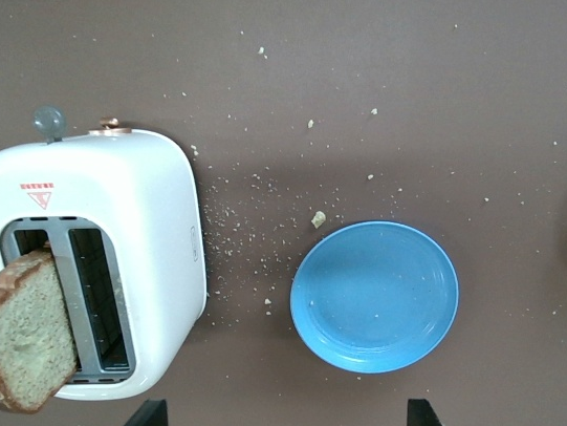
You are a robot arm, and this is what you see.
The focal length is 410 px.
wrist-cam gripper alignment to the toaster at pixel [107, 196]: left by 14.2 centimetres, up by 9.2 centimetres
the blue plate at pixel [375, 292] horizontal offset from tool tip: right by 8.3 centimetres
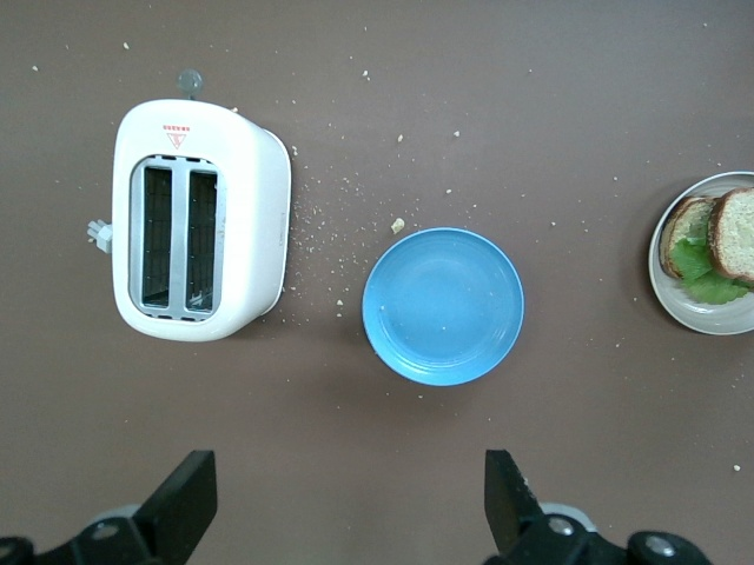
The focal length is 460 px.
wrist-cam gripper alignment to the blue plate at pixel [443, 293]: right by 8.8 centimetres, up by 1.8 centimetres
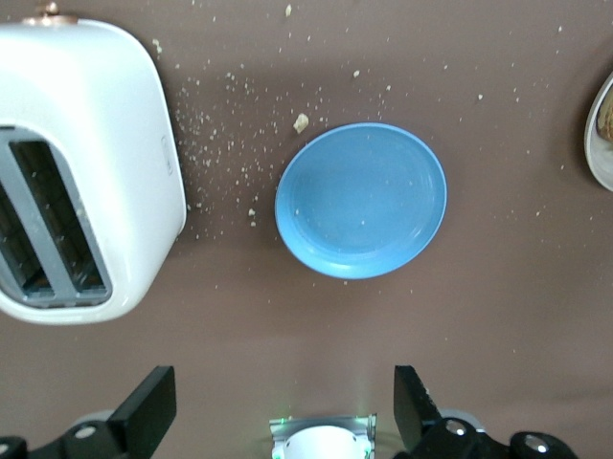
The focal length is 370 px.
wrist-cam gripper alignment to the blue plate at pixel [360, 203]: right by 7.0 centimetres, up by 7.4 centimetres
